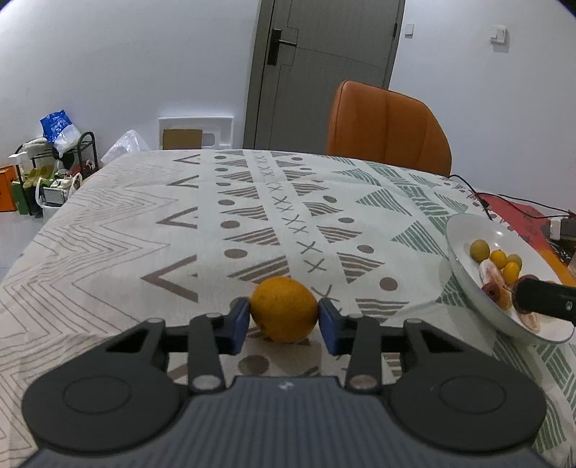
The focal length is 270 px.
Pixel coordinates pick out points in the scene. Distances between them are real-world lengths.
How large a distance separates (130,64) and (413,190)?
5.302ft

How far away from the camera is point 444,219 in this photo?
336 millimetres

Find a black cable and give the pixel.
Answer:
[478,193]

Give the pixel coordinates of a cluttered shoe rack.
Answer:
(61, 173)

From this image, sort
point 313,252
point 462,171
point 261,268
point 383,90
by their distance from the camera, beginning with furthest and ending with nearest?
point 462,171 > point 383,90 > point 313,252 > point 261,268

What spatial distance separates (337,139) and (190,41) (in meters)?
1.20

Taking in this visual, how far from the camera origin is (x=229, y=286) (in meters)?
0.19

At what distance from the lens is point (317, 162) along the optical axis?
1.402ft

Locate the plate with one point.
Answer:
(458,259)

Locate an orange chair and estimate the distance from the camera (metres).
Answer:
(388, 125), 0.725 metres

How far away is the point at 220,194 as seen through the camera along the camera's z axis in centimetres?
29.9

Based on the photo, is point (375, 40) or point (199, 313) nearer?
point (199, 313)

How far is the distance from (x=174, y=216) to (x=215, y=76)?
141.1 cm

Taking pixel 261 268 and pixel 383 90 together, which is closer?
pixel 261 268

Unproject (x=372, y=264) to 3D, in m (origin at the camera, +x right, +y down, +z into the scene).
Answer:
(0.079, 0.022, 0.235)

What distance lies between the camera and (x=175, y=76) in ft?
4.04

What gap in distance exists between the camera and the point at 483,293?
6.61 inches

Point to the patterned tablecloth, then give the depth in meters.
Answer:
(143,223), 0.236 meters

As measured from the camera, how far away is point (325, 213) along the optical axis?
11.50 inches

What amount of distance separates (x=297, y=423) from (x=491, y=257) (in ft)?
1.05

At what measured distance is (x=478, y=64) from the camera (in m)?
0.75

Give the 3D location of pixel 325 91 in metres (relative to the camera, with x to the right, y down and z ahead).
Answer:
(0.244, -0.906, 1.443)
